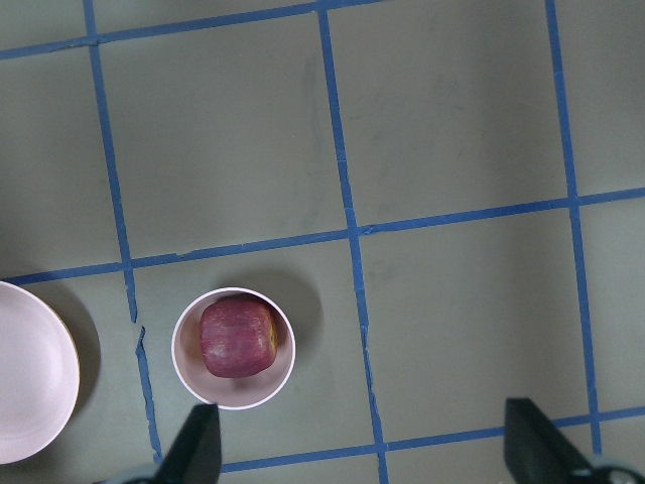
How far does the bowl at <234, 393> sit from the gripper fingertips?
Approximately 35.6 centimetres
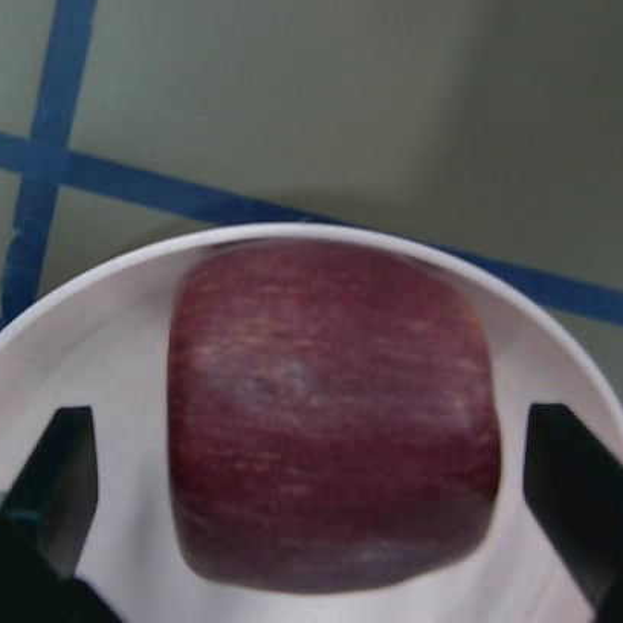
How far does the plate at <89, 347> sit from the gripper fingertips?
Approximately 6.5 centimetres
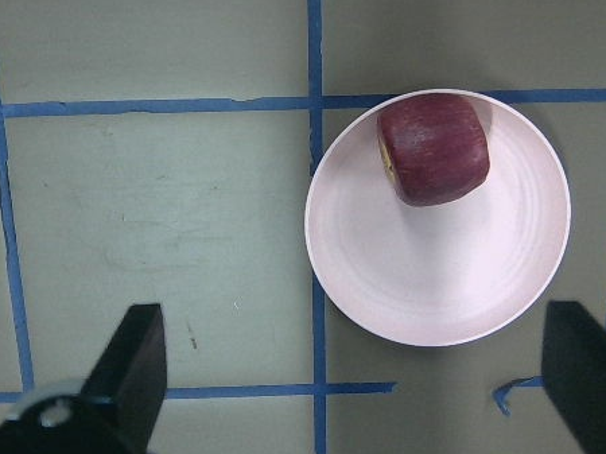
How far does the plate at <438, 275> sit from the gripper fingertips?
Approximately 35.6 centimetres
